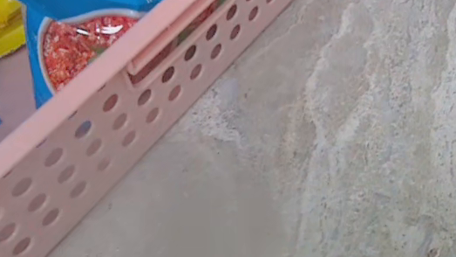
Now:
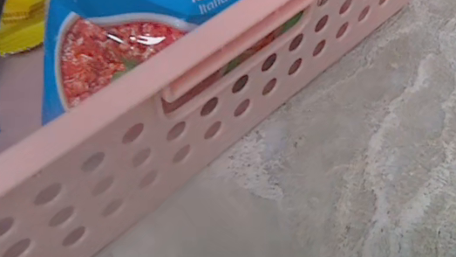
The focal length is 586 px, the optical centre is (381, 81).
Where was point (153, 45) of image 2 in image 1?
[114, 33]
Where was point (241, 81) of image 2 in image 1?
[191, 50]
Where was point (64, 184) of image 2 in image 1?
[64, 146]
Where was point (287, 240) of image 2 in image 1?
[248, 169]
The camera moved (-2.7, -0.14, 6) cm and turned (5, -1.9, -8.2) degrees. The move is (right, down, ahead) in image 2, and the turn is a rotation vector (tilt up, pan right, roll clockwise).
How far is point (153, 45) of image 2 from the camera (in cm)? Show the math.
Match in image 1: (114, 33)
Lens distortion: small
With the camera's turn undone = (114, 33) rotated by (-5, 1.9, 8.2) degrees = (144, 49)
Shift in x = 144 - 153 = -9 px, too small to triangulate
Depth ≈ 19.9 cm
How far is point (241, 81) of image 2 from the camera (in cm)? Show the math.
Match in image 1: (191, 50)
Lens distortion: small
With the camera's turn undone = (191, 50) rotated by (-5, 1.9, 8.2) degrees = (215, 76)
Shift in x = 215 - 241 = -26 px
Pixels from centre = 215 - 381 = -166 px
Depth = (focal length * move right - pixels from centre * move ahead) / shift = (586 * (-2.7) - (-166) * 6) / (-26) = (-1582.2 - (-996)) / (-26) = -586.2 / (-26) = 22.5 cm
